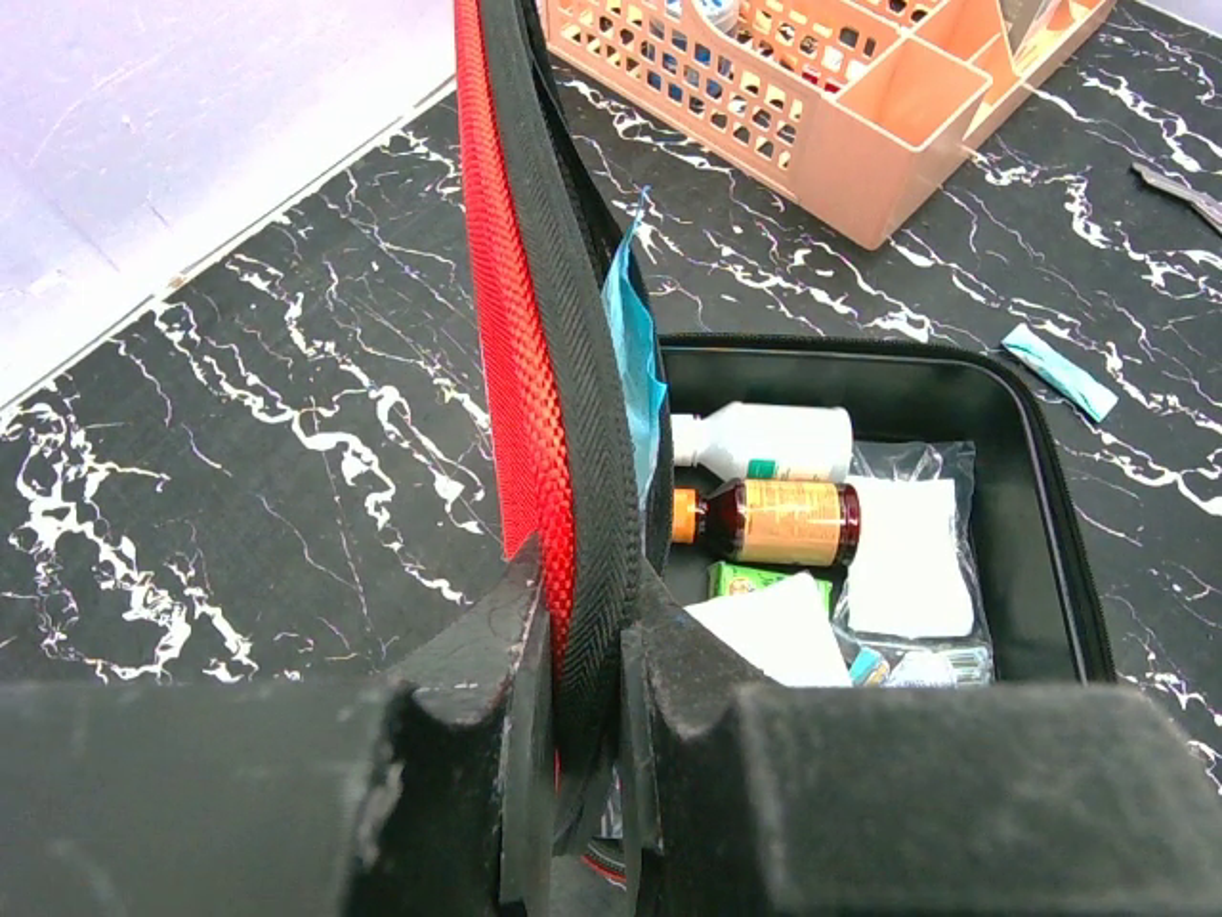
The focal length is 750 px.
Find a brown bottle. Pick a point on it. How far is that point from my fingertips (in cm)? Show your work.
Where the fingertips would meet: at (588, 558), depth ≈ 14.9 cm
Brown bottle: at (804, 524), depth ≈ 37.8 cm
Ahead = object depth − fingertip depth = 37.8 − 14.9 = 22.9 cm
Right of the fingertips ≈ 10.6 cm
Down from the fingertips ≈ 1.2 cm
Distance = √(ahead² + right² + down²) = √(22.9² + 10.6² + 1.2²) = 25.3 cm
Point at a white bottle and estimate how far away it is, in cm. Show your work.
Position in the image: (745, 440)
Opposite edges: (761, 477), (763, 405)
Size in pixels = √((763 − 761)² + (477 − 405)²) = 72 px
True size ≈ 4.0 cm
Distance from the camera = focal length × true size ÷ size in pixels = 750 × 4.0 ÷ 72 = 41.7 cm
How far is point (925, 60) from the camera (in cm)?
47.3
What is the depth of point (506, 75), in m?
0.13
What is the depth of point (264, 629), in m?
0.42
